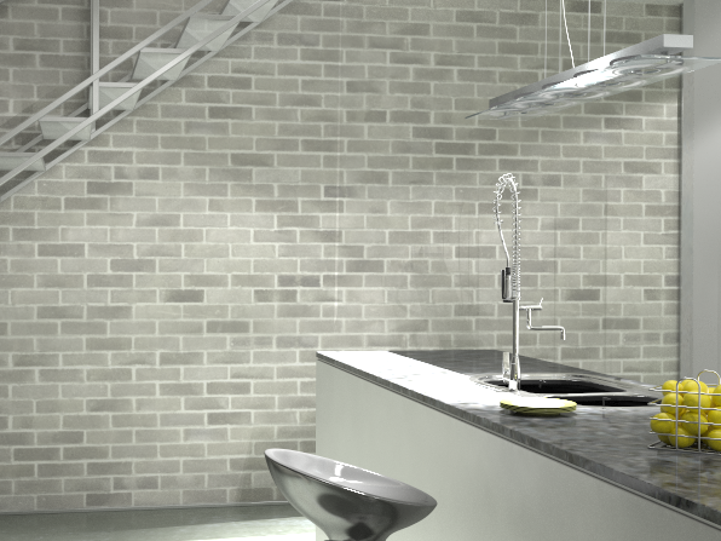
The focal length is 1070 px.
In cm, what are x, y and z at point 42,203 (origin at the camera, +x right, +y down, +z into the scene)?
(-176, -37, 583)

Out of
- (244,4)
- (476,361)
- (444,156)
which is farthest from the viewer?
(444,156)

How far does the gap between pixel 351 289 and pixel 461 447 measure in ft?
10.2

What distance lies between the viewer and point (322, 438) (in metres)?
4.99

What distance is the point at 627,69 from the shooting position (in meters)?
3.54

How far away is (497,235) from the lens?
6532 mm

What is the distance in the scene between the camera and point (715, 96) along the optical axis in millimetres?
5329

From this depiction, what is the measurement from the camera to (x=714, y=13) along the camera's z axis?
5.34m

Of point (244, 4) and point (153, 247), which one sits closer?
point (244, 4)

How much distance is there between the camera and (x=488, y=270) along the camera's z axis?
6.52 metres

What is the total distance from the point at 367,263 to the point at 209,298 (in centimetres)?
95

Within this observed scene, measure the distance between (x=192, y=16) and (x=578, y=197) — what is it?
273 cm

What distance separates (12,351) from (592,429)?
385 centimetres

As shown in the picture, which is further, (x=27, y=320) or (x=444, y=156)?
(x=444, y=156)

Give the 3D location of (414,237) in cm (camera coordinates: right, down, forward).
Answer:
(31, -19, 640)

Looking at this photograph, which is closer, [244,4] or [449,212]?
[244,4]

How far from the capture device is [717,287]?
5311 millimetres

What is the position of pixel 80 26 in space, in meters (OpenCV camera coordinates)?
(-1.56, -1.37, 5.87)

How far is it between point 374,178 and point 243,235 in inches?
33.3

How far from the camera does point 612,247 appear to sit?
6724mm

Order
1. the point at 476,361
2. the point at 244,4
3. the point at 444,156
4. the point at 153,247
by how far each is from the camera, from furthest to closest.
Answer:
the point at 444,156, the point at 153,247, the point at 244,4, the point at 476,361

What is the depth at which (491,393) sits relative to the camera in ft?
11.8

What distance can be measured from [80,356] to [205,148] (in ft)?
4.49
